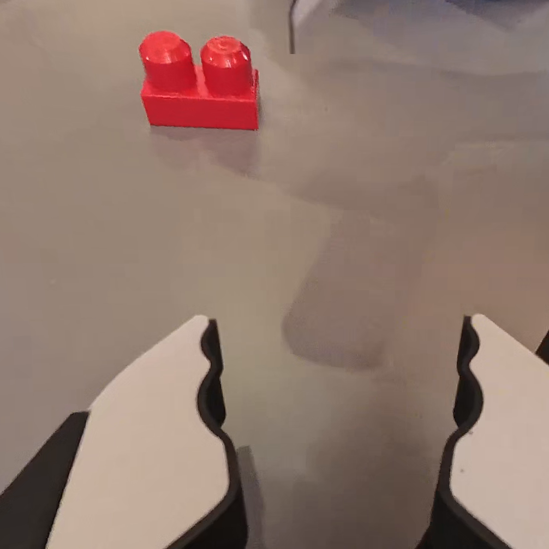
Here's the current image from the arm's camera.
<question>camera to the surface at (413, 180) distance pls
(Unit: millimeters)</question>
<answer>approx. 260 millimetres</answer>
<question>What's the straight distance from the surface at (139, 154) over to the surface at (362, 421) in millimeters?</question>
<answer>approx. 197 millimetres</answer>
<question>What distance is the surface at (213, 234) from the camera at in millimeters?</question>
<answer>approx. 241 millimetres</answer>
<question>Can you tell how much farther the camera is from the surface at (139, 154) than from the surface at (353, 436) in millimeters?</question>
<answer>approx. 107 millimetres</answer>
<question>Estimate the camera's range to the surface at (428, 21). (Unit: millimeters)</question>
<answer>approx. 363 millimetres</answer>
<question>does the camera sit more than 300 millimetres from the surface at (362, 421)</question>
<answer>no</answer>
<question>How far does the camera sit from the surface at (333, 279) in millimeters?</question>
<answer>approx. 221 millimetres</answer>
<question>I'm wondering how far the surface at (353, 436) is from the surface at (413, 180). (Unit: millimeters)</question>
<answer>approx. 158 millimetres</answer>
